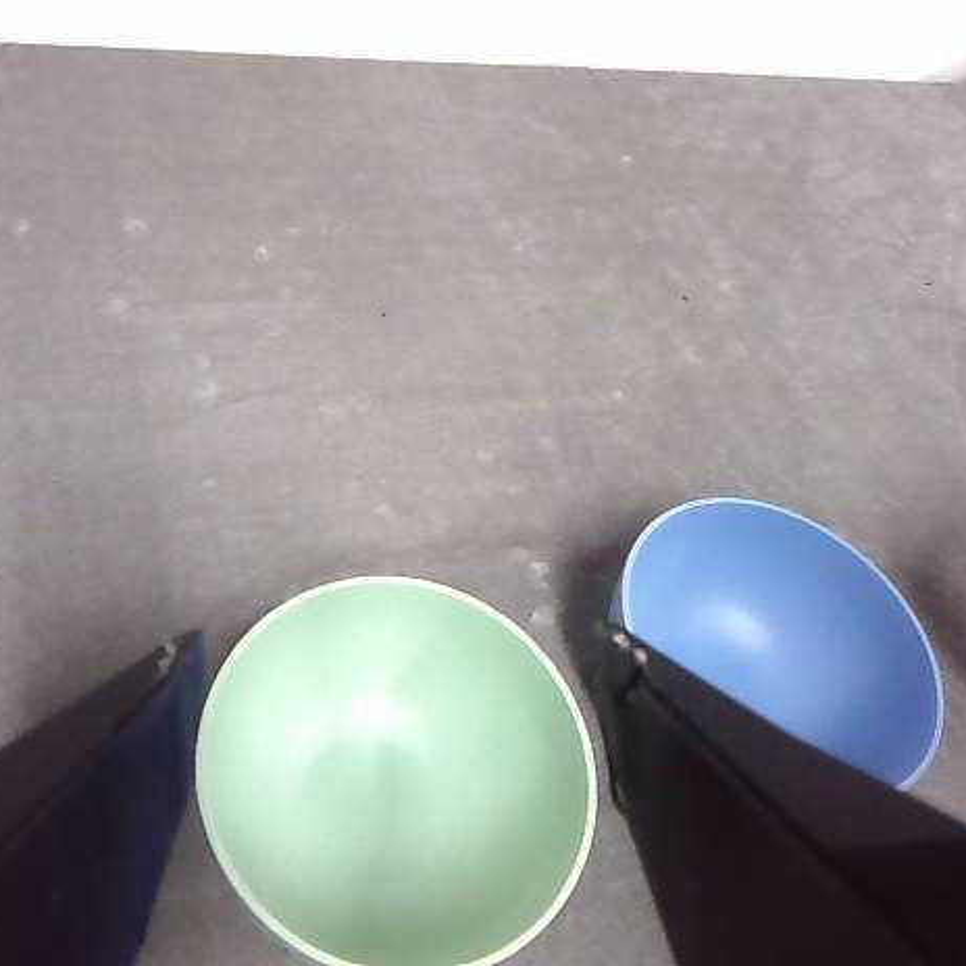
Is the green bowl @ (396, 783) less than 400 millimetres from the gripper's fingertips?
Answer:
Yes
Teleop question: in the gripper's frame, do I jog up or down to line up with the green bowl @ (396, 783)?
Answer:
Down
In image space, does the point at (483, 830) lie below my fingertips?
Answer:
Yes
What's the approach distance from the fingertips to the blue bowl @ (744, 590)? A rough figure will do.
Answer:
32 centimetres
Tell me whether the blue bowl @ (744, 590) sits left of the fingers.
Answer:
No
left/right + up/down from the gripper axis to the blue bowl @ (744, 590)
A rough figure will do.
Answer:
18 centimetres right, then 16 centimetres down
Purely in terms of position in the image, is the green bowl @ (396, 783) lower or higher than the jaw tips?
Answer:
Lower
